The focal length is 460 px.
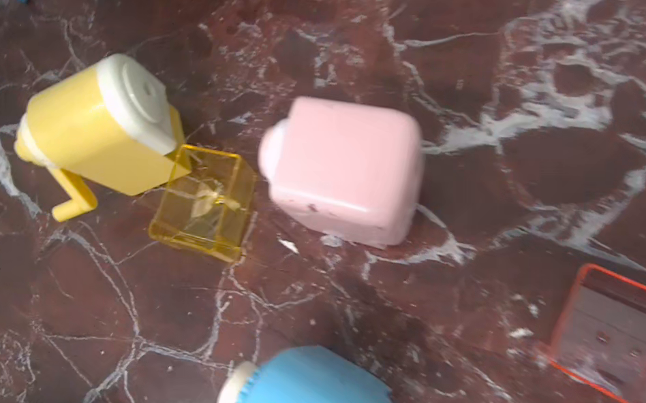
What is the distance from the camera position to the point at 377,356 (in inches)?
10.40

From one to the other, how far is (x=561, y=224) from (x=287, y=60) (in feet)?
0.669

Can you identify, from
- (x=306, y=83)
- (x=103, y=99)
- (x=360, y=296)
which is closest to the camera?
(x=103, y=99)

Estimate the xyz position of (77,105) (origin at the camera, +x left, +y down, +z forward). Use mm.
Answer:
(133, -49, 254)

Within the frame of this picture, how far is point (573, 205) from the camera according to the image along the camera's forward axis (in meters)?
0.257

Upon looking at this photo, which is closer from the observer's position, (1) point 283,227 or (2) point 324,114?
(2) point 324,114

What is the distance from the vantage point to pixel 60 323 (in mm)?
322

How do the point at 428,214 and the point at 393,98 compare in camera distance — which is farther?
the point at 393,98

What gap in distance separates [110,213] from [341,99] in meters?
0.181

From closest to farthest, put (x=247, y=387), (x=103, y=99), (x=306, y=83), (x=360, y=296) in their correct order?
(x=247, y=387) → (x=103, y=99) → (x=360, y=296) → (x=306, y=83)

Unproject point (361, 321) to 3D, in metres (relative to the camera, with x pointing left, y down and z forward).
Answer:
(-0.023, 0.067, 0.271)

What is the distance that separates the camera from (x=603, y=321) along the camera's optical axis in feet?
0.786

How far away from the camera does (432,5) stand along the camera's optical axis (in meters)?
0.309

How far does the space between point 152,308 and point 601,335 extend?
0.885 ft

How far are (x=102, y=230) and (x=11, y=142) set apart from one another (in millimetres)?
118

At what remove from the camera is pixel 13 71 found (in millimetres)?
391

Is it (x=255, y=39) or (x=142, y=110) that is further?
(x=255, y=39)

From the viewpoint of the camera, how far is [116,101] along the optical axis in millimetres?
249

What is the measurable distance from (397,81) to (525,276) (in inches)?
5.45

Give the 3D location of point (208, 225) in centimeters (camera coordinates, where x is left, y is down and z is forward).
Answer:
(7.7, 1.5, 31.2)

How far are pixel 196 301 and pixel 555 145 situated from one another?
24.0 cm

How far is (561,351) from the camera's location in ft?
0.790

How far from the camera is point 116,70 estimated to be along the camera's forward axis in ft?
0.826
